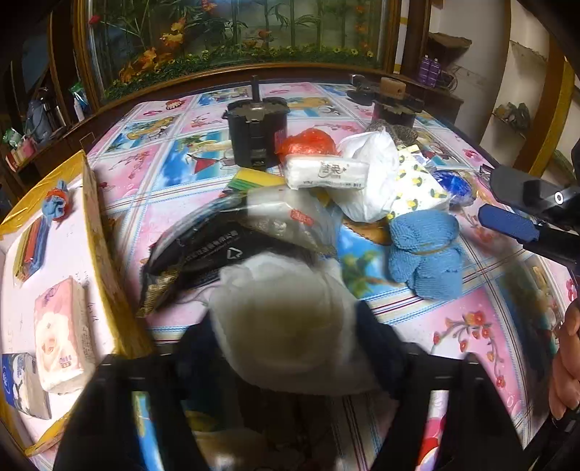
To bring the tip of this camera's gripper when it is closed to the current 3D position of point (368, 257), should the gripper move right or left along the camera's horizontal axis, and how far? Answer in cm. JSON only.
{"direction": "right", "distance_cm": 5.7}

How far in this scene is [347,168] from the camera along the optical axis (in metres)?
0.121

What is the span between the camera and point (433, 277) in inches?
4.58

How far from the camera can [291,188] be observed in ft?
0.414

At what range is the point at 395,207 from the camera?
0.151m

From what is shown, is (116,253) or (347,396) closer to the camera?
(347,396)

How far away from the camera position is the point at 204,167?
0.224 m

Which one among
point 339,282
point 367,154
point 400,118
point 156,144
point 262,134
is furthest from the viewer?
point 156,144

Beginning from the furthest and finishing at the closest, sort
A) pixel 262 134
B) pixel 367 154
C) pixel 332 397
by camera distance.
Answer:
pixel 262 134 > pixel 367 154 > pixel 332 397

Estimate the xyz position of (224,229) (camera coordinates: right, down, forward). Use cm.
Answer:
(-3.5, -0.8, 11.6)

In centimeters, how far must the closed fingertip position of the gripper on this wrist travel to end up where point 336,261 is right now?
4.2

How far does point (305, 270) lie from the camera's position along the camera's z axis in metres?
0.120

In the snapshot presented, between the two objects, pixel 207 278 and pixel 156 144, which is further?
pixel 156 144

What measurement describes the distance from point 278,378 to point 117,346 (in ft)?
0.261

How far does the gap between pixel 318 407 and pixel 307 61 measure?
4.688 feet

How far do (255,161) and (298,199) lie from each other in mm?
102

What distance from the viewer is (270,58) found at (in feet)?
3.015

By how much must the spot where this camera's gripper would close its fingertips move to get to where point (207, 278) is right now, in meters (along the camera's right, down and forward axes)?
(-0.053, -0.013, 0.007)

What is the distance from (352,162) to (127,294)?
0.583ft

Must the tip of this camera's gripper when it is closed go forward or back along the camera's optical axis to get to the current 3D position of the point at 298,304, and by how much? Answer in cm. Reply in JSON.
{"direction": "back", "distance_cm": 2.2}

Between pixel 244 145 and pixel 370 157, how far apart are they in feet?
0.381

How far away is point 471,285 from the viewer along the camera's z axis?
136 millimetres

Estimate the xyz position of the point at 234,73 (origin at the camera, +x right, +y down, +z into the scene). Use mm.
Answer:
(-292, -911, 899)

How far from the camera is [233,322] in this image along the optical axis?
10.4cm

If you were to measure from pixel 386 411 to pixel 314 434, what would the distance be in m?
0.042

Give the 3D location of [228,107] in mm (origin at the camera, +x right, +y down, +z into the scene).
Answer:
(-62, -138, 188)

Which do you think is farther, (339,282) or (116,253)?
(116,253)
